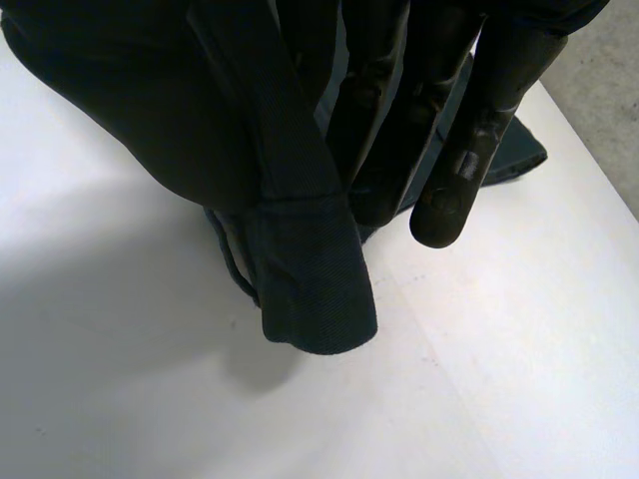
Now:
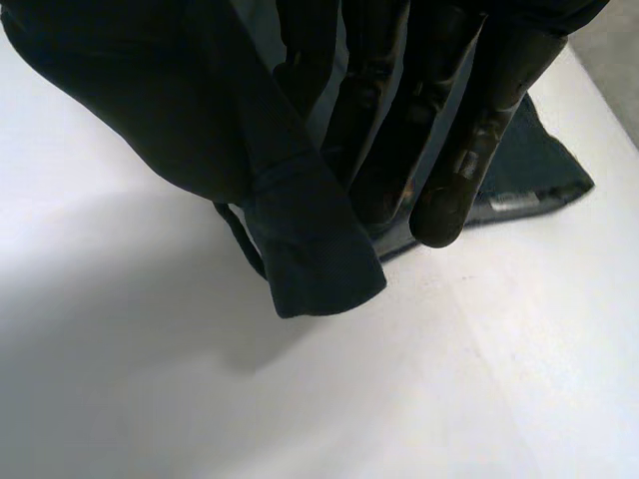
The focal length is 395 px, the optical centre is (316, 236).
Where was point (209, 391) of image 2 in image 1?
[92, 453]
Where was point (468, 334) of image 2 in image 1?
[425, 340]
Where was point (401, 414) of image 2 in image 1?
[352, 446]
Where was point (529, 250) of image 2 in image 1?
[484, 241]
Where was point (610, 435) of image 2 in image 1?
[579, 433]
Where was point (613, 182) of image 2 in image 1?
[559, 167]
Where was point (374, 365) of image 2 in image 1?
[316, 390]
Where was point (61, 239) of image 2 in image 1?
out of view
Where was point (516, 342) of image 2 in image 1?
[477, 343]
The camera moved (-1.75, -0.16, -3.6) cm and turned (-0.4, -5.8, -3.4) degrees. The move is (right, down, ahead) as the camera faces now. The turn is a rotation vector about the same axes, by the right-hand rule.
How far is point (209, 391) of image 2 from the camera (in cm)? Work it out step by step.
Same point in image 1: (92, 453)
Lens distortion: small
With the camera's turn undone = (92, 453) rotated by (0.4, 5.8, 3.4) degrees = (131, 427)
Disparity in x = 131 − 209 = -78 px
Pixels from centre = 131 − 316 = -185 px
Depth = (focal length × move right − pixels from centre × move ahead) / disparity = (395 × (-1.75) − (-185) × (-3.6)) / (-78) = (-691.25 − 666) / (-78) = -1357.25 / (-78) = 17.4 cm
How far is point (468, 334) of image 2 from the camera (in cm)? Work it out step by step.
Same point in image 1: (425, 340)
Lens distortion: small
With the camera's turn undone = (425, 340) rotated by (0.4, 5.8, 3.4) degrees = (463, 348)
Disparity in y = 348 − 334 = 14 px
Pixels from centre = 348 − 236 = 112 px
Depth = (focal length × move down − pixels from centre × move ahead) / disparity = (395 × (-0.16) − 112 × (-3.6)) / 14 = (-63.2 − (-403.2)) / 14 = 340 / 14 = 24.3 cm
